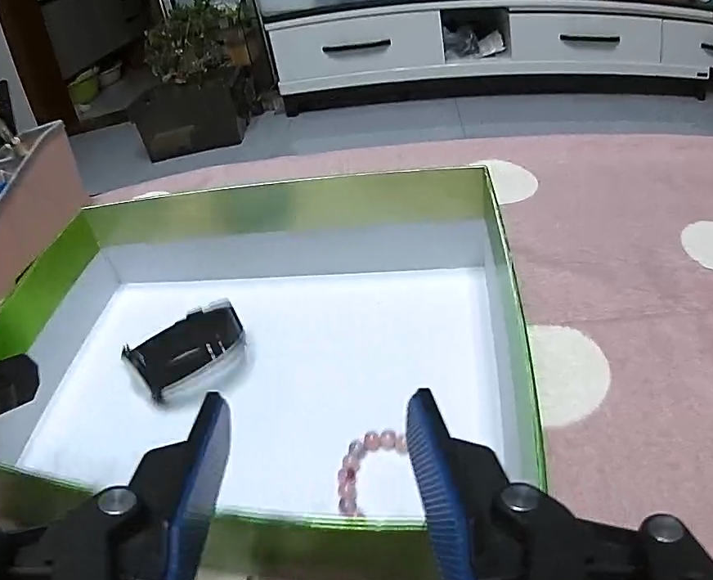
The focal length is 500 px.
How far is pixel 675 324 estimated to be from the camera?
255mm

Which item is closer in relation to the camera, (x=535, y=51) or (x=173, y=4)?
(x=535, y=51)

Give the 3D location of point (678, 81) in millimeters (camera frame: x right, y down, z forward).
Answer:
(1261, -786, 1534)

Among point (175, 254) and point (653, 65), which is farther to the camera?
point (653, 65)

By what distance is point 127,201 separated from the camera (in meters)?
0.309

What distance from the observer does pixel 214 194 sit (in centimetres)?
30.0

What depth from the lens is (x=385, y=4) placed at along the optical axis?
1479 millimetres

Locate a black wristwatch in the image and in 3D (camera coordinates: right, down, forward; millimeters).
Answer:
[190, 349], at (-92, 34, 269)

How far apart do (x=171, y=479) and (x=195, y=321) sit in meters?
0.214

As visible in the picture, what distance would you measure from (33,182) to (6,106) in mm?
117

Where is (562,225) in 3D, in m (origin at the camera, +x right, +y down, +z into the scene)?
(0.150, -0.046, 0.342)

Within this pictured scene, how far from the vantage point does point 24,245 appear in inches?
15.86

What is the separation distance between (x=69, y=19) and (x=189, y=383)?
3237mm

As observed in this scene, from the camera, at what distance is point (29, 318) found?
10.28 inches

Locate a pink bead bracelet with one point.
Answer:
[369,466]

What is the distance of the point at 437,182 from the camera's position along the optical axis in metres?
0.280

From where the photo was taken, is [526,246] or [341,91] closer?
[526,246]

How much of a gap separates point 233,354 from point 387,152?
25.7 centimetres

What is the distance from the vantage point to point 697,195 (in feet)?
1.144
